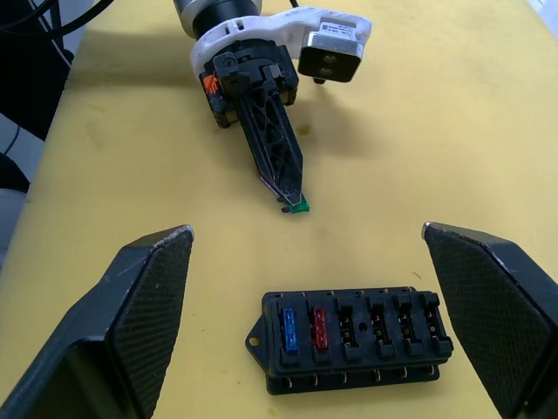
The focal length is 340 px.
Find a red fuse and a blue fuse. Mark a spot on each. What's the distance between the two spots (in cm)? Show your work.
Red fuse: at (318, 326), depth: about 17.1 cm
Blue fuse: at (289, 324), depth: about 17.1 cm
Offset in the image plane: about 1.5 cm
Depth offset = 17.1 - 17.1 = 0.0 cm
Distance = sqrt(offset in the image plane^2 + depth offset^2) = sqrt(1.5^2 + 0.0^2) = 1.5 cm
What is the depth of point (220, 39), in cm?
21.4
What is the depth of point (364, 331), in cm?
17.5
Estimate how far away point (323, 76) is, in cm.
24.4
